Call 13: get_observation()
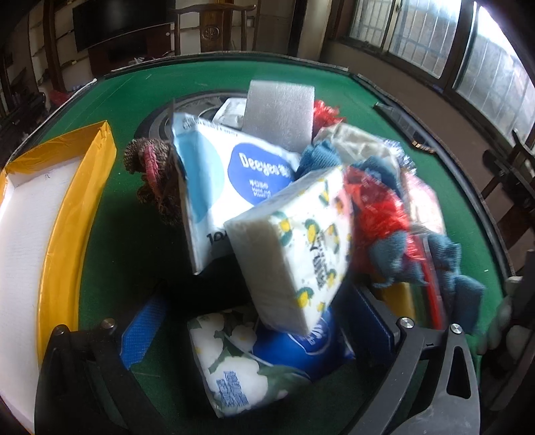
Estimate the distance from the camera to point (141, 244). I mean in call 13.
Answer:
From where the picture was taken, point (141, 244) is about 132 millimetres away.
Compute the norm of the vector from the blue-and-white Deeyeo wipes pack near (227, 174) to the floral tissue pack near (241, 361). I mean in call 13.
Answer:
A straight line from the blue-and-white Deeyeo wipes pack near (227, 174) to the floral tissue pack near (241, 361) would be 85 millimetres long.
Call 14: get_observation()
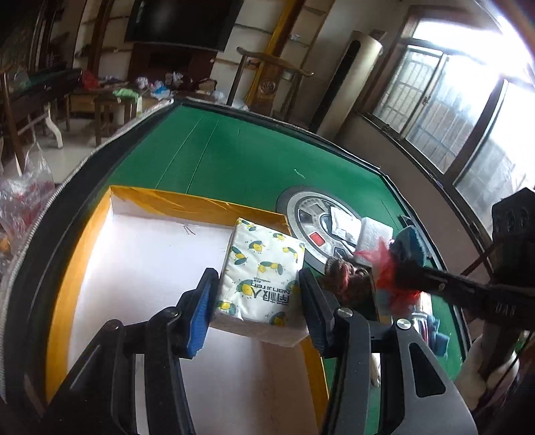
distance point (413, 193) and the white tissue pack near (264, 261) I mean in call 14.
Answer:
The real-world distance between point (413, 193) and the white tissue pack near (264, 261) is approximately 1576 millimetres.
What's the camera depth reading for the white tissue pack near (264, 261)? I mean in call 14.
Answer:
From where the picture was taken, the white tissue pack near (264, 261) is about 110 millimetres away.
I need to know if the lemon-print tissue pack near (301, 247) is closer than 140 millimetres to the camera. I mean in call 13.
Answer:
Yep
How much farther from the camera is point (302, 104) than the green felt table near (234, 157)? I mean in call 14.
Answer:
Compared with the green felt table near (234, 157), point (302, 104) is farther from the lens by 1611 millimetres.
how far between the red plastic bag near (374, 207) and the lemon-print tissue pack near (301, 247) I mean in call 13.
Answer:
The distance from the red plastic bag near (374, 207) to the lemon-print tissue pack near (301, 247) is 57 millimetres.
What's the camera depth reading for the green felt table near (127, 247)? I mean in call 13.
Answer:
The distance between the camera and the green felt table near (127, 247) comes out to 129 millimetres.
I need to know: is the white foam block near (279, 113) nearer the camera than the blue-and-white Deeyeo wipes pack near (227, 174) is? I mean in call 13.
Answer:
Nope
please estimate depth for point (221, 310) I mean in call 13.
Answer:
Relative to the camera, point (221, 310) sits at a depth of 114 millimetres.
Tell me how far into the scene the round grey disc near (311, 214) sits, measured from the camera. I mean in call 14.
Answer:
The depth at the round grey disc near (311, 214) is 359 millimetres.
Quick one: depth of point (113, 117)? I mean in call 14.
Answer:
The distance from the camera to point (113, 117) is 1416 millimetres.
